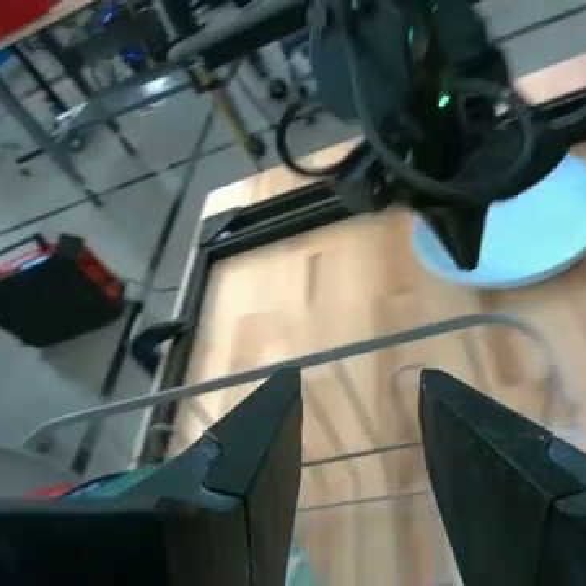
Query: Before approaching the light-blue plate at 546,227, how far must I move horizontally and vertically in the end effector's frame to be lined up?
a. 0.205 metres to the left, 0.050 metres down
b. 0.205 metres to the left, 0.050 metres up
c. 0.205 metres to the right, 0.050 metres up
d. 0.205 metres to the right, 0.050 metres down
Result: d.
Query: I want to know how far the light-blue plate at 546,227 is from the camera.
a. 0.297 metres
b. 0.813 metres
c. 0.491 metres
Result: c.
